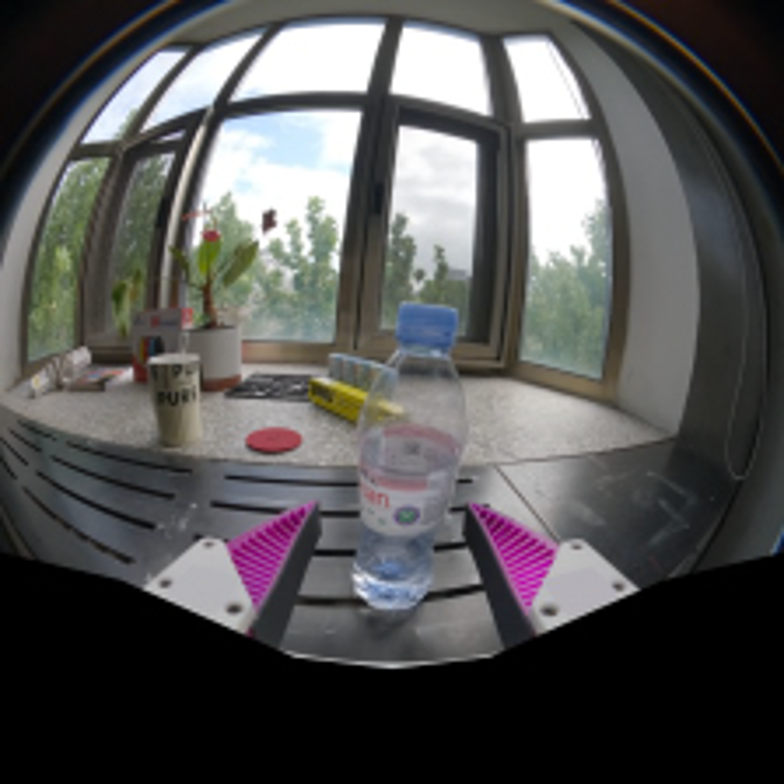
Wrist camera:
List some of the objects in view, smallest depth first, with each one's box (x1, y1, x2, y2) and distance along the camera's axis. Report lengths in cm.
- clear plastic water bottle: [354, 304, 469, 609]; 14.9 cm
- white paper cup: [147, 354, 203, 448]; 35.9 cm
- red round coaster: [245, 427, 301, 452]; 44.1 cm
- yellow box: [308, 378, 402, 424]; 56.5 cm
- potted plant: [168, 206, 259, 392]; 67.6 cm
- black trivet: [224, 374, 312, 402]; 71.7 cm

